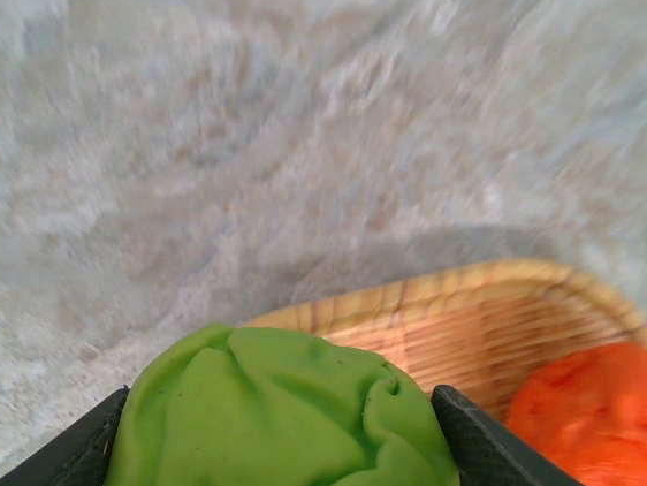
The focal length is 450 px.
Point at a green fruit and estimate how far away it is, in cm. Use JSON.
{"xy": [251, 430], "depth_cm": 7.9}
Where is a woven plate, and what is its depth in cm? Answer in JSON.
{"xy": [471, 328], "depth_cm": 17.4}
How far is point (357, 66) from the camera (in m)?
0.201
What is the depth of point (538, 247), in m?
0.197
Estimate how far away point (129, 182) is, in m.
0.192
